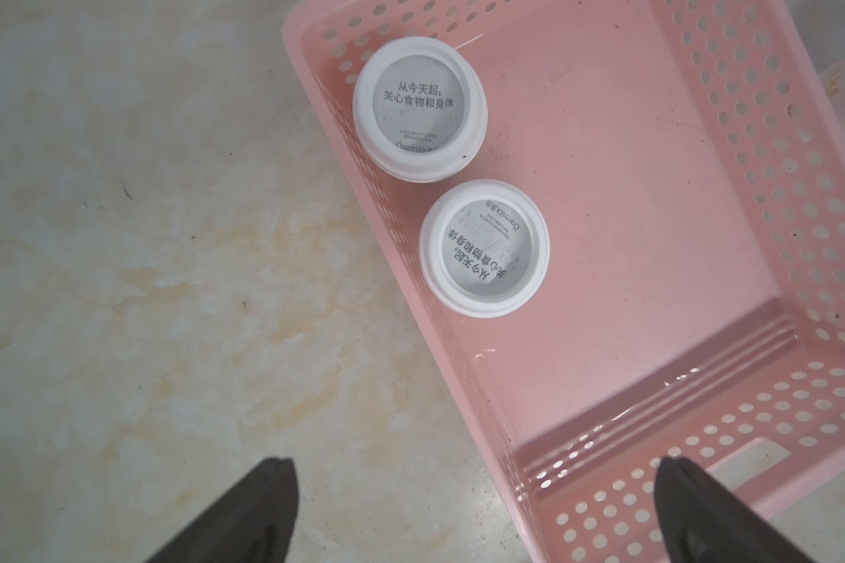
You're trying to reach the pink basket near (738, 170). Move left or right?
(A) left
(B) right
B
The pink basket: how far in front of the fingers, along the direction the hand points?
(A) 20.5 cm
(B) 12.4 cm
A
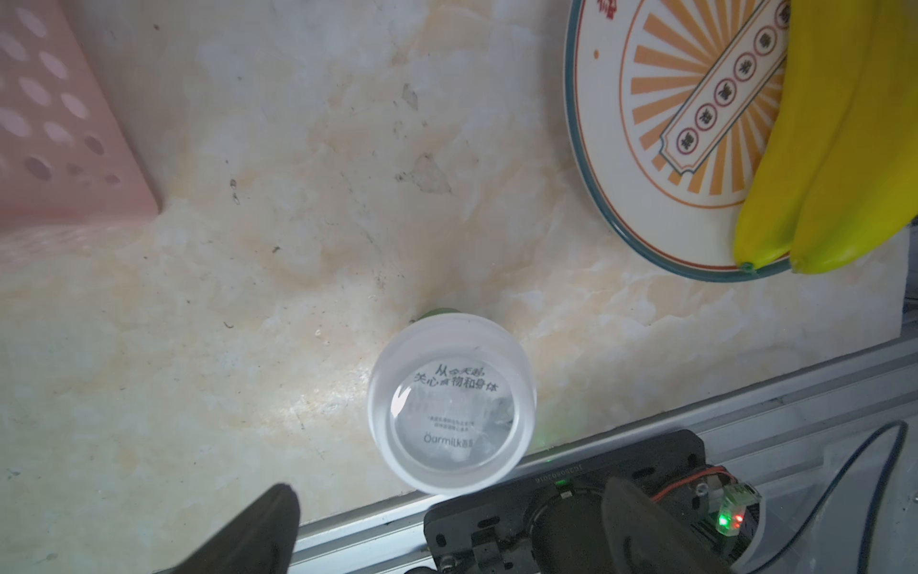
The yogurt cup: how far in front of the fingers, along the direction the hand points?
(A) 3.1 cm
(B) 5.0 cm
A
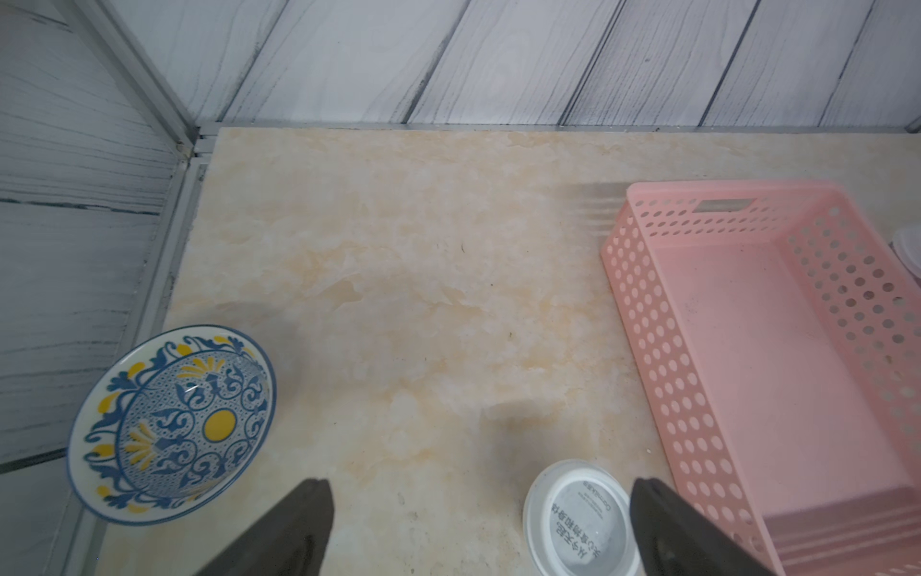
The cup near (581, 518): how far in front of the fingers, along the direction the hand points?
(A) 6.0 cm
(B) 14.1 cm
(C) 4.0 cm
(D) 9.2 cm
A
